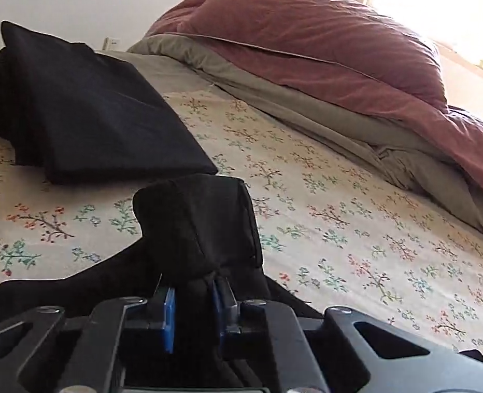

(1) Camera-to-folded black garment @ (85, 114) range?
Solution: Maybe 360 millimeters.
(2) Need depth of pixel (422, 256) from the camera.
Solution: 495 millimeters or so.
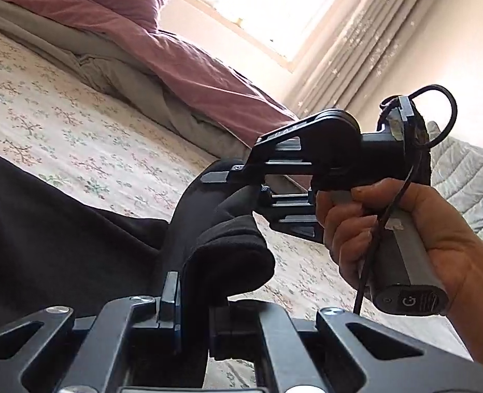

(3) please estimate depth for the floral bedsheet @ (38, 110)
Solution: Estimated at 517 millimeters.
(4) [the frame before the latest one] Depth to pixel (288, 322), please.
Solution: 89 millimeters or so.
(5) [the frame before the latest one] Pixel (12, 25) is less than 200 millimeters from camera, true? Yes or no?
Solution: no
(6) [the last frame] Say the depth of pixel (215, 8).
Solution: That's 2498 millimeters.
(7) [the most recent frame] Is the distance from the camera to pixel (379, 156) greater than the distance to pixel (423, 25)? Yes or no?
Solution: no
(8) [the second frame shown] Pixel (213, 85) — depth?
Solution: 902 millimeters or so.
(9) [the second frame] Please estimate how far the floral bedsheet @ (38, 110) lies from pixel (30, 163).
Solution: That's roughly 177 millimeters.
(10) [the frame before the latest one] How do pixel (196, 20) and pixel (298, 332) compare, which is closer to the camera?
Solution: Closer: pixel (298, 332)
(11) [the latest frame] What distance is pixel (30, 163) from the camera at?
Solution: The camera is 386 millimeters from pixel (30, 163).
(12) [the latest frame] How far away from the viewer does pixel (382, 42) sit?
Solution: It's roughly 2476 millimeters from the lens.
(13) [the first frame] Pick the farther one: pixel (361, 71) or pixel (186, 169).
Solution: That would be pixel (361, 71).
